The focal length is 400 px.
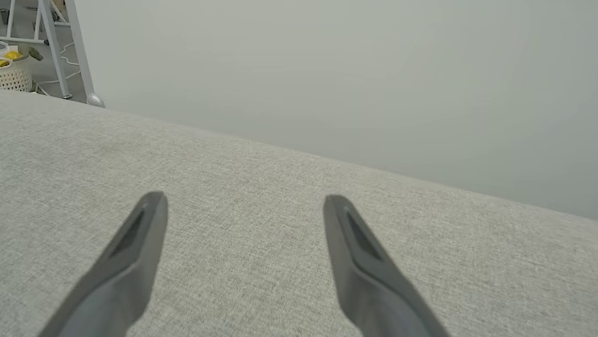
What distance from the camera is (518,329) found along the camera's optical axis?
0.630 feet

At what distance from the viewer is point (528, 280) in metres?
0.22

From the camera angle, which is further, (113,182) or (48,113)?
(48,113)

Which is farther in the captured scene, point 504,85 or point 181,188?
point 504,85

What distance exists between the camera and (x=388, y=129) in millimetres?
525

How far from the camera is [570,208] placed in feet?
1.58

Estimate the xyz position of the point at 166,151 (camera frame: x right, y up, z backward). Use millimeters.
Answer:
(-110, 14, -316)

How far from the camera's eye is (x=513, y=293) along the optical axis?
21.4 centimetres

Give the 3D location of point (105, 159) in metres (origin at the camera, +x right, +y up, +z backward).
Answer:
(-0.152, 0.007, -0.292)

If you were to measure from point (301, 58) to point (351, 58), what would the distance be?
0.07 meters

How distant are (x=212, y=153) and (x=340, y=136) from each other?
0.877 feet

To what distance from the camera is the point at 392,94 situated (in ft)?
1.65

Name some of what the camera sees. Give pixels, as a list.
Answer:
- basket [7, 71]

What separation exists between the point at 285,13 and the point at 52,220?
0.39 m

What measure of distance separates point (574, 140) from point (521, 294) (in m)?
0.31

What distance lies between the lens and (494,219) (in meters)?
0.28

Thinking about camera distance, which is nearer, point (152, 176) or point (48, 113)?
point (152, 176)

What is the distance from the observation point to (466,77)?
0.46 metres
